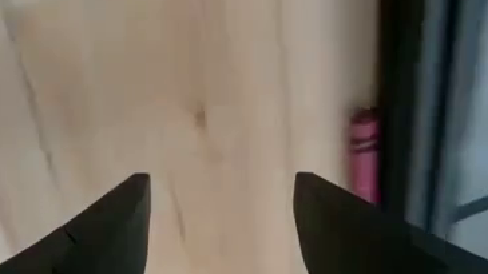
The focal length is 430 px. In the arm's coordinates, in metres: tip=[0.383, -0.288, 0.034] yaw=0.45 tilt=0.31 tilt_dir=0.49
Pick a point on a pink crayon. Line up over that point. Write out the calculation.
Pink crayon: pixel (362, 153)
Where the gripper would land: (188, 141)
Gap right in the picture ≈ 0.059 m
Gap up in the picture ≈ -0.009 m
Picture right, in the arm's axes = (cos(yaw), sin(yaw)) = (cos(0.45), sin(0.45)) = (0.900, 0.435)
Picture up, in the arm's axes = (-sin(yaw), cos(yaw)) = (-0.435, 0.900)
Move = gap right × picture right + gap up × picture up = 0.059 × (0.900, 0.435) + (-0.009) × (-0.435, 0.900) = (0.057, 0.018) m
Goal = tip + move = (0.383, -0.288) + (0.057, 0.018) = (0.440, -0.270) m
Length of the move = √(0.057² + 0.018²) = 0.060 m
Lined up before moving (within 0.02 m)? 0.060 ≥ 0.02, so no
